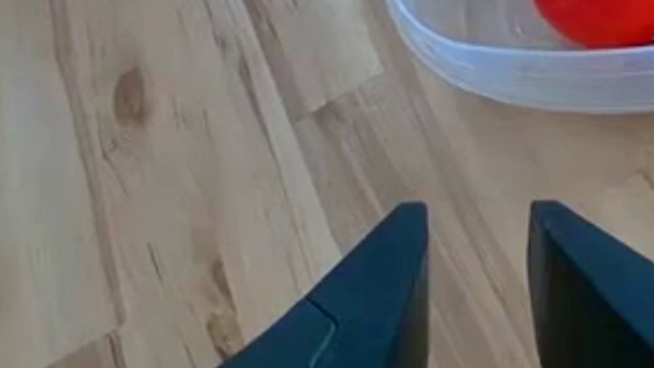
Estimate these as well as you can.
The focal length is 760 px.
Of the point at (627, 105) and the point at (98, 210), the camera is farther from the point at (98, 210).
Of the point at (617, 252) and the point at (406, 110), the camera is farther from the point at (406, 110).
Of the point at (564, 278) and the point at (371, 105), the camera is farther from the point at (371, 105).
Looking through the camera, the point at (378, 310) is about 7.3 cm away.
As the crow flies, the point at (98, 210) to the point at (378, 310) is 28.5 cm.
